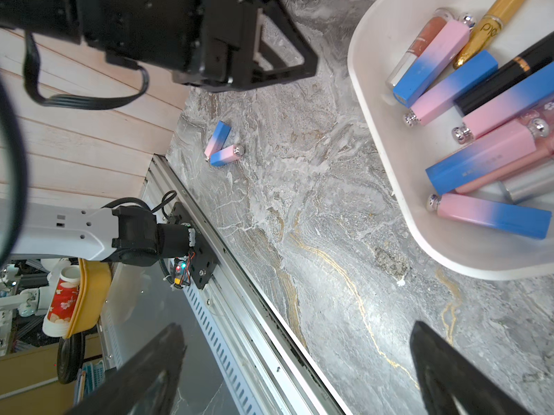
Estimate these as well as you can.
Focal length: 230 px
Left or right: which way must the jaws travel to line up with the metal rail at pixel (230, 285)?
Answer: left
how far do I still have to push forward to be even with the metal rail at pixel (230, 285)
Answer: 0.238 meters
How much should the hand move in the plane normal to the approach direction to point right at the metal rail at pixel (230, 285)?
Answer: 0.123 meters to the left; 0.210 meters down
